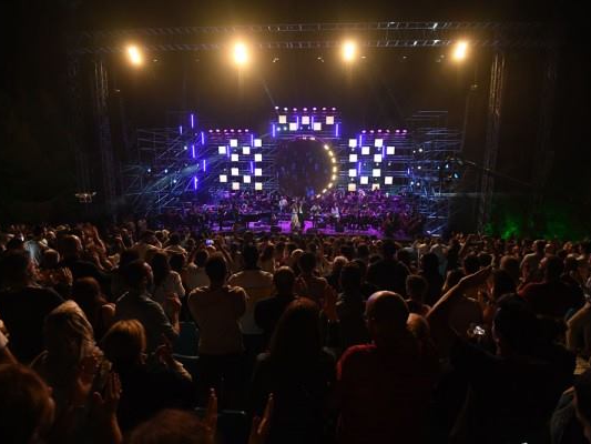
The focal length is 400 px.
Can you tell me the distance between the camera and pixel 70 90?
569 inches

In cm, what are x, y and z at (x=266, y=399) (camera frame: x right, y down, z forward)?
(-16, 97, 219)

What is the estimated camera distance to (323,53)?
70.4ft

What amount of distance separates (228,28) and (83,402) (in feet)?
42.6

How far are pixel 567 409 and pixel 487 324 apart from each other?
1591 mm

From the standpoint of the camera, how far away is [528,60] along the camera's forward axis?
16.1m

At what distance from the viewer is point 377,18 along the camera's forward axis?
12.4 meters

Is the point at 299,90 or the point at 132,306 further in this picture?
the point at 299,90

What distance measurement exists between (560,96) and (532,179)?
4.08m

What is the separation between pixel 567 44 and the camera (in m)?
14.9

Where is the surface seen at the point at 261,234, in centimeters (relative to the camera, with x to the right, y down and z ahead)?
(-151, 57, 1767)

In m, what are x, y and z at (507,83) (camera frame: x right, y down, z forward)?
(8.87, -5.77, 16.62)

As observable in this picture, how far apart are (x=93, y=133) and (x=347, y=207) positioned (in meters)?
12.4

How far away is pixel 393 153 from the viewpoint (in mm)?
21251

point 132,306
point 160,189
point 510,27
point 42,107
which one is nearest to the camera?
point 132,306

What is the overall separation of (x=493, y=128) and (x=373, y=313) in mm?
14410

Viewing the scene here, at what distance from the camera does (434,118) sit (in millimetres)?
20580

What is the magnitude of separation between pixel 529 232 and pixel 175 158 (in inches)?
657

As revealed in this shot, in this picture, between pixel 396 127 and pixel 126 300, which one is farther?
pixel 396 127

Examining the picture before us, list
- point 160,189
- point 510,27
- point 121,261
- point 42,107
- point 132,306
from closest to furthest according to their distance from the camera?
point 132,306
point 121,261
point 510,27
point 42,107
point 160,189

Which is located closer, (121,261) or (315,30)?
(121,261)

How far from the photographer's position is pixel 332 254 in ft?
28.5

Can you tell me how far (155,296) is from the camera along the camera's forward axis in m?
4.21
